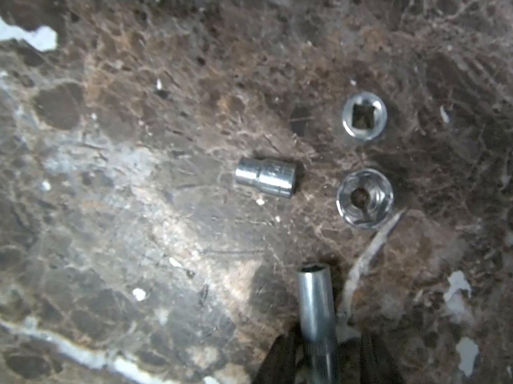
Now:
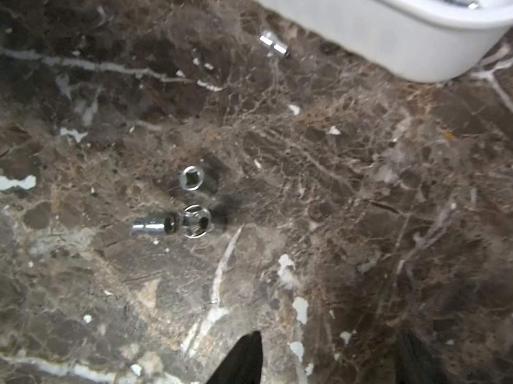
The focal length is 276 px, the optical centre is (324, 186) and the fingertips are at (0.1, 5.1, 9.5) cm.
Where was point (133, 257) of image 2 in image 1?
[220, 216]
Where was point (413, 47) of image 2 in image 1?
out of view
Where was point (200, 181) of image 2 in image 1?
[375, 127]
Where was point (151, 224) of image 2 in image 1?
[270, 176]
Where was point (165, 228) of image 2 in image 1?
[292, 190]
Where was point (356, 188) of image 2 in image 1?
out of view
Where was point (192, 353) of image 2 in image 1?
[298, 380]
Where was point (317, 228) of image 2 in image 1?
out of view
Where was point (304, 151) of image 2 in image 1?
out of view
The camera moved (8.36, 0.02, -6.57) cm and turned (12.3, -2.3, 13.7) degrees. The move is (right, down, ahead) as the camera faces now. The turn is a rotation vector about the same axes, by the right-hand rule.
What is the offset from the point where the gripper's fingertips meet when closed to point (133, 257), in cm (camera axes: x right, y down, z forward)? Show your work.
In image 1: (220, 216)
Lens distortion: small
With the camera's turn undone = (220, 216) rotated by (-12.3, 2.3, -13.7) degrees = (245, 301)
Disparity in x = 245 - 133 = 112 px
Pixels from centre = 245 - 324 = -79 px
Depth = (focal length × move right - pixels from centre × move ahead) / disparity = (276 × 8.36 - (-79) × (-6.57)) / 112 = (2307.36 - 519.03) / 112 = 1788.33 / 112 = 16.0 cm
Right of the camera ≈ -11.1 cm
Down from the camera ≈ 3.8 cm
Offset = (right, down, depth) - fingertips = (-11.1, 3.8, 16.0) - (0.1, 5.1, 9.5) = (-11.2, -1.3, 6.5) cm
Would the fingertips close on that exact spot? no
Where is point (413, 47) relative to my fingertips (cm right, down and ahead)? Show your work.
In image 1: out of view, so can't triangulate
Estimated depth ≈ 13.7 cm
Right of the camera ≈ 4.5 cm
Down from the camera ≈ -6.5 cm
Offset = (right, down, depth) - fingertips = (4.5, -6.5, 13.7) - (0.1, 5.1, 9.5) = (4.4, -11.6, 4.2) cm
Would the fingertips close on that exact spot? no
